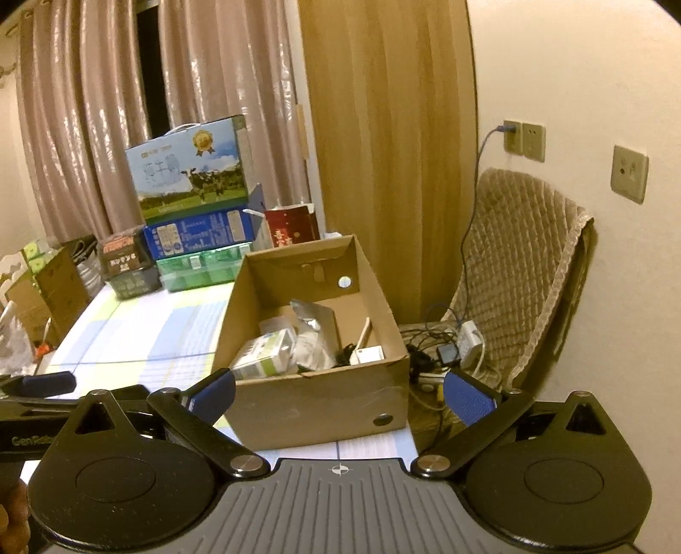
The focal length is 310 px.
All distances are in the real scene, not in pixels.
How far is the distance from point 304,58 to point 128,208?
4.658 ft

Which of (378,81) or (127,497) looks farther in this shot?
(378,81)

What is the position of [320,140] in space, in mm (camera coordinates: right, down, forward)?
(-48, -420, 801)

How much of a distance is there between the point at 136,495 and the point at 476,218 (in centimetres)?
96.0

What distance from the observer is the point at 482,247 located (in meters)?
0.85

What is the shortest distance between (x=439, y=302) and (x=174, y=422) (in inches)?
45.78

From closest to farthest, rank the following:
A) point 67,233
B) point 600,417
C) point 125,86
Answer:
1. point 600,417
2. point 125,86
3. point 67,233

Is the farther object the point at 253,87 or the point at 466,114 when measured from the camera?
the point at 253,87

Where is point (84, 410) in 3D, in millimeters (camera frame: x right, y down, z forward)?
(-68, 31, 61)

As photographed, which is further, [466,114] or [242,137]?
[466,114]

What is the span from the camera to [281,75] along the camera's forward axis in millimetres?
1319

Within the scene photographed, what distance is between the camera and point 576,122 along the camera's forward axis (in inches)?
17.67

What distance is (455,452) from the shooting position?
0.06 meters

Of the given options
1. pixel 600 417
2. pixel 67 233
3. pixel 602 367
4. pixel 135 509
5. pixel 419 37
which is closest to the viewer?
pixel 135 509

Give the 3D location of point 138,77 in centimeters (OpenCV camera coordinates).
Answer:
(-106.6, -115.6, 115.2)

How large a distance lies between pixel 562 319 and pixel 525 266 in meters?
0.16

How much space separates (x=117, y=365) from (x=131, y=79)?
1578 millimetres

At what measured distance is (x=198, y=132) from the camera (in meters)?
0.56

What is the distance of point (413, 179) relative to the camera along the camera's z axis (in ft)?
2.94

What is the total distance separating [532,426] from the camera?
2.85 inches

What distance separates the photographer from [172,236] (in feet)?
2.26

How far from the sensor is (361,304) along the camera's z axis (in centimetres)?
62.6

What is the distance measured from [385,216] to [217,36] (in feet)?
4.50
